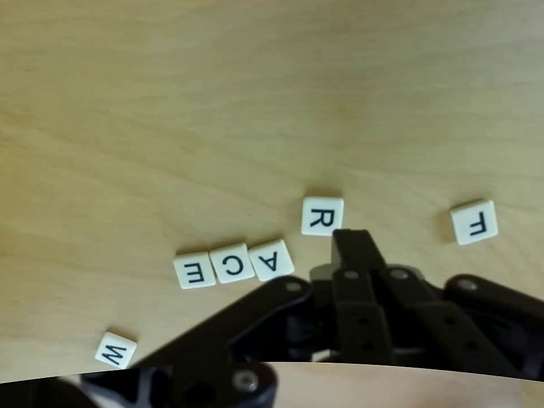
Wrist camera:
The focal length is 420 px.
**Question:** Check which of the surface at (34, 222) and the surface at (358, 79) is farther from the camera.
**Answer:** the surface at (34, 222)

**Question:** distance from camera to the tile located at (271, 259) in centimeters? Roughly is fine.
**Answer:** 20 cm

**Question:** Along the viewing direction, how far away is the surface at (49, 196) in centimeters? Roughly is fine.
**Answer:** 20 cm

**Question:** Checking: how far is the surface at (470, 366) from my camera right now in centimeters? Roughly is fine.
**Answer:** 8 cm

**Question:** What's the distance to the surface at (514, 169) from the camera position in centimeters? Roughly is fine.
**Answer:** 19 cm

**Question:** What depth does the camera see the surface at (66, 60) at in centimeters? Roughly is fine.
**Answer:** 18 cm

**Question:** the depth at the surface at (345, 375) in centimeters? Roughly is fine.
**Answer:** 8 cm

